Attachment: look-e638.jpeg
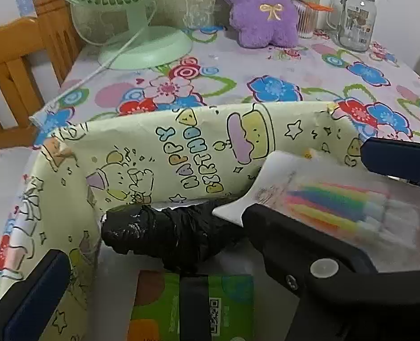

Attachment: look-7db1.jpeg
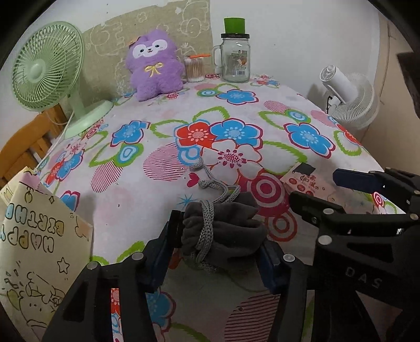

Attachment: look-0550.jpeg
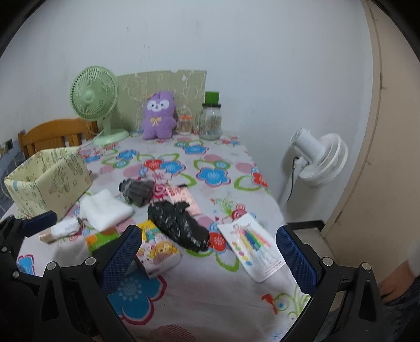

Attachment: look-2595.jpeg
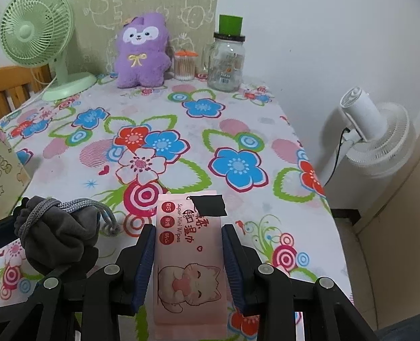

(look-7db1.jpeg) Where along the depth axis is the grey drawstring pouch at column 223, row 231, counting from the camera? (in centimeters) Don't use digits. nine centimetres
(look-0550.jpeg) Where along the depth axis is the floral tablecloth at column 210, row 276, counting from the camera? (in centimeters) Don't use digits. seventeen centimetres
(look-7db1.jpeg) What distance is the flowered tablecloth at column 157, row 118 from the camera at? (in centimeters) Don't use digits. twenty-five centimetres
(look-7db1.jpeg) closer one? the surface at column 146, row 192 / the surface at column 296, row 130 the surface at column 146, row 192
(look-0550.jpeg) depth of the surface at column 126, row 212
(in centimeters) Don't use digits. twenty-four centimetres
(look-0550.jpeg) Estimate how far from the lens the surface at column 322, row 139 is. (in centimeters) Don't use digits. sixty-two centimetres
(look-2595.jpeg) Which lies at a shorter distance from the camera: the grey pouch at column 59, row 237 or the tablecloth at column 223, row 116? the grey pouch
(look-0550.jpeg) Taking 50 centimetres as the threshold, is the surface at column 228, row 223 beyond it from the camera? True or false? false
